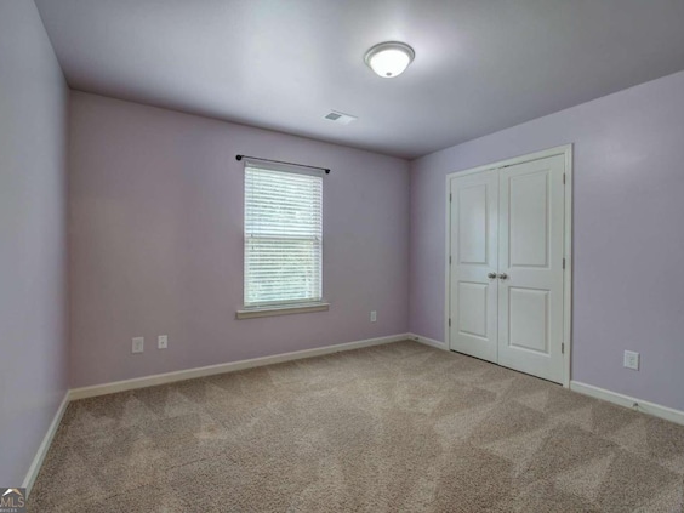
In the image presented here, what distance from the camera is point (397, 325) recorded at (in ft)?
15.6

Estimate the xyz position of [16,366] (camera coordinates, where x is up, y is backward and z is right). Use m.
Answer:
(-0.51, -1.57, -1.51)

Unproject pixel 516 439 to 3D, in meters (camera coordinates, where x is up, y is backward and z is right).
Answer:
(-1.19, -2.22, 1.13)

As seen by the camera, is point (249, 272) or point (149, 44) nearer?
point (149, 44)

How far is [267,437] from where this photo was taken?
2221 millimetres

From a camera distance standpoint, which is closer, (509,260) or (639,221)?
(639,221)

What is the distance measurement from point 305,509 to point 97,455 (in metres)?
1.33

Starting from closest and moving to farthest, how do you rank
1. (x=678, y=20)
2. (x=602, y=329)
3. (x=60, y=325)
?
(x=678, y=20)
(x=60, y=325)
(x=602, y=329)

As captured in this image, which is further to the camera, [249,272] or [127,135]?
[249,272]

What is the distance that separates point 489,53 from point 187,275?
302 centimetres

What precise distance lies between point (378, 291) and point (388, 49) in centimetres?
300

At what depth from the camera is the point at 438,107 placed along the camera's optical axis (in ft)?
10.1

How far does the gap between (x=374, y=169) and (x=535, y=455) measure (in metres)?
3.47

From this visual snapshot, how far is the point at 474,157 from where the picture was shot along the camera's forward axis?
13.0 ft

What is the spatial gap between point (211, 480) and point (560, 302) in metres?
3.14

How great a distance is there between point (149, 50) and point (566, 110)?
343 cm

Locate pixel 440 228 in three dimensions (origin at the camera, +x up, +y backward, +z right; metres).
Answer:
(0.36, -4.38, 1.26)

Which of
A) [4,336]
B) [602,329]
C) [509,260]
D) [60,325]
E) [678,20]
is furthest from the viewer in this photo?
[509,260]

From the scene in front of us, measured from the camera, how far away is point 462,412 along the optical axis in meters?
2.59

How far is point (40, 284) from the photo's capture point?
1.97 m

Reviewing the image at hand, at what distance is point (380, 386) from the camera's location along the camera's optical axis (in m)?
3.10

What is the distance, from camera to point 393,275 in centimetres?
470

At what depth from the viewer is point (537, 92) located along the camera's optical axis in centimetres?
281
